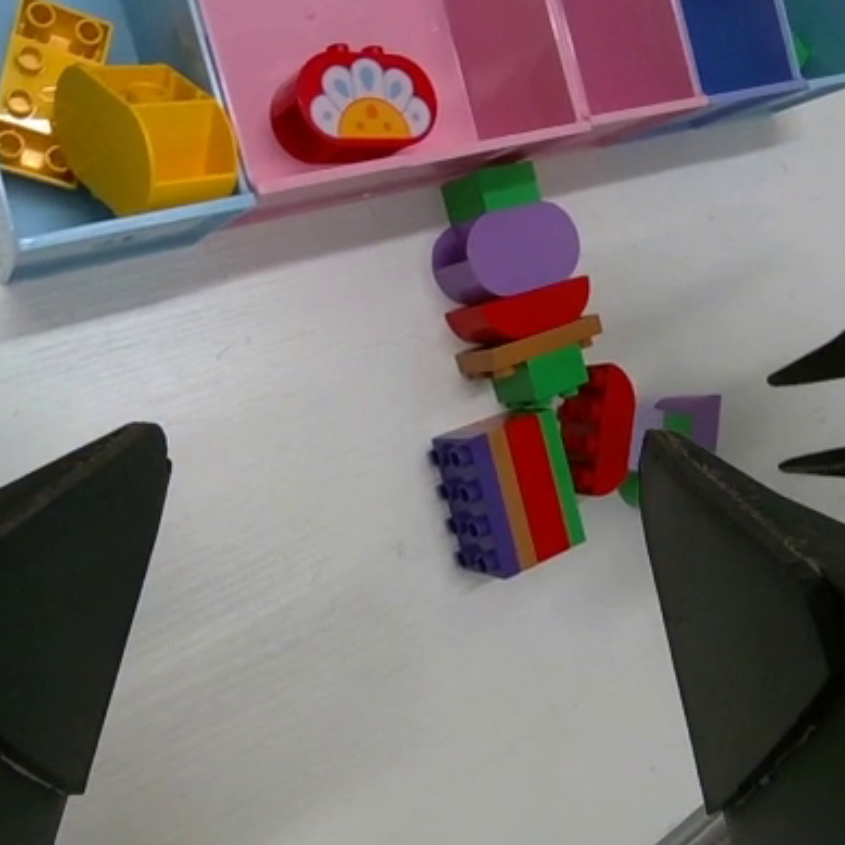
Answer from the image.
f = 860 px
Judging by the camera view, is the smaller green brick at 492,190 within 20 in of the gripper's fingertips, straight-line?
1: Yes
2: No
1
Is the purple studded brick at 515,250 to the right or left of the gripper in the image?
1: right
2: left
1
